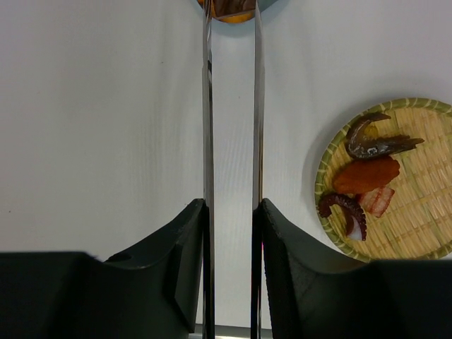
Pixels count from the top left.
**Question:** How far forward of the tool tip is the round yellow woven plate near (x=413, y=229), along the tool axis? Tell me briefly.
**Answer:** Roughly 0.060 m ahead of the tips.

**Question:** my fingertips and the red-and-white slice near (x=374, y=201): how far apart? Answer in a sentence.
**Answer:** Distance is 0.199 m.

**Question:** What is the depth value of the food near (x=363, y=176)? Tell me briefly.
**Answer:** Roughly 0.266 m from the viewpoint.

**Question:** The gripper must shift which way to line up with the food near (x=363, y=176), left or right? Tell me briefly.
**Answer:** Should be right.

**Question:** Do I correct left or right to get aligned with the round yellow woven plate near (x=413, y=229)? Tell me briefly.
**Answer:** Right, as far as I can tell.

